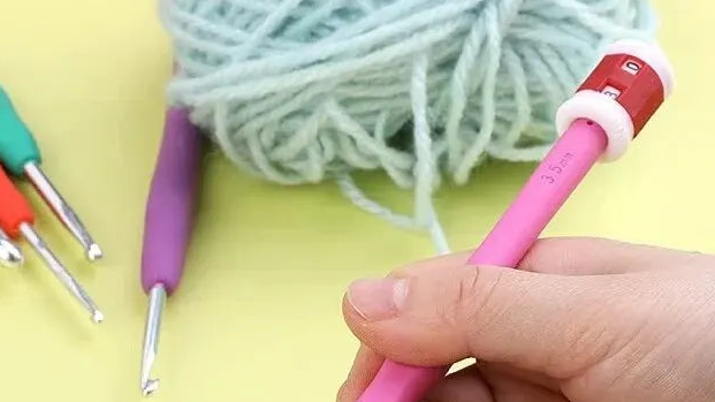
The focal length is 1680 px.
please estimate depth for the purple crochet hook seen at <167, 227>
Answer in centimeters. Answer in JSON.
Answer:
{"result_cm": 48.7}
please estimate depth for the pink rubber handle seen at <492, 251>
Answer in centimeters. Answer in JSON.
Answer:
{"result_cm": 40.4}
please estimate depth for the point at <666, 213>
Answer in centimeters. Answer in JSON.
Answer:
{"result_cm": 50.4}
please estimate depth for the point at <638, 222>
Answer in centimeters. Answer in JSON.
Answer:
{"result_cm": 50.3}
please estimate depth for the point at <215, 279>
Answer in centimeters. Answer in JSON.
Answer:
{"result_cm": 49.6}
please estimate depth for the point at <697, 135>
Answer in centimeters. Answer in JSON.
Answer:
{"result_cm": 52.1}
